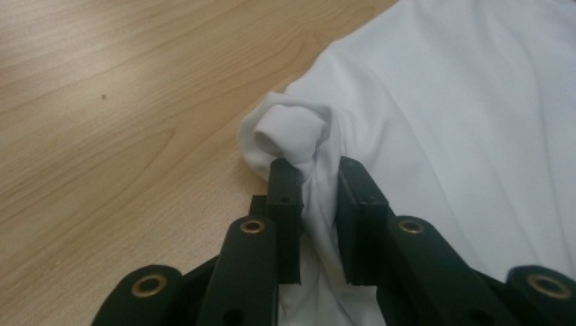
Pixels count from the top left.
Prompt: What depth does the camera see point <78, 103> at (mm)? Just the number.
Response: 129

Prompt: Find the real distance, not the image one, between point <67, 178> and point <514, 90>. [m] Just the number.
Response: 0.232

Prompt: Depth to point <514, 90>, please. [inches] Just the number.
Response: 6.8

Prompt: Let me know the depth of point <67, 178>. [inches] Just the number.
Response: 4.4

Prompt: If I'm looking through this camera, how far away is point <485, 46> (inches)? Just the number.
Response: 7.5

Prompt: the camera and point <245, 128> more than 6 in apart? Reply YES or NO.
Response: NO

